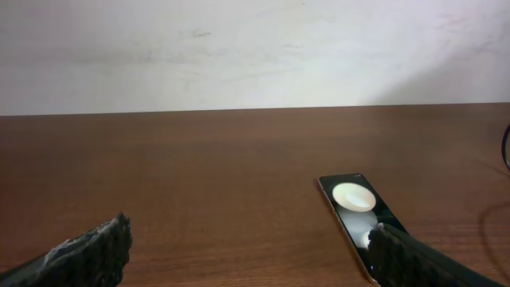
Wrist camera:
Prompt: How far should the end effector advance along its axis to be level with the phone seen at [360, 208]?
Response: Roughly 7.4 inches ahead of the tips.

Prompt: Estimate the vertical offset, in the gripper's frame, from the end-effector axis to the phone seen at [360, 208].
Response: Move 5.7 inches down.

